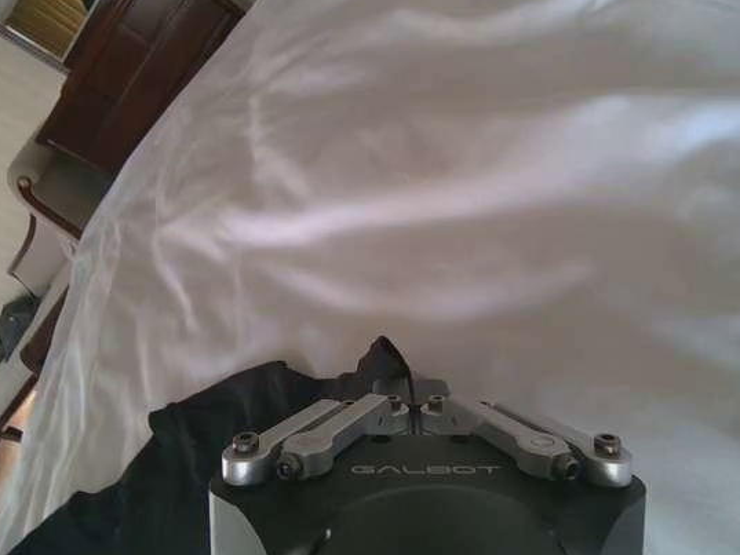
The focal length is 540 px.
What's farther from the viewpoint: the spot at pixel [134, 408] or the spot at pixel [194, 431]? That's the spot at pixel [134, 408].
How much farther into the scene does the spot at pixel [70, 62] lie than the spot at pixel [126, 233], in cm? Something like 191.5 centimetres.
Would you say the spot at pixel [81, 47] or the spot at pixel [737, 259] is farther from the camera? Probably the spot at pixel [81, 47].
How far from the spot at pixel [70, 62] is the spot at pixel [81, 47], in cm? It's about 10.4 centimetres.
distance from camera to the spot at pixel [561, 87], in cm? I'd say 28.9 centimetres.
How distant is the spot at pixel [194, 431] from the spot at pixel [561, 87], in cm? About 36.8 centimetres.
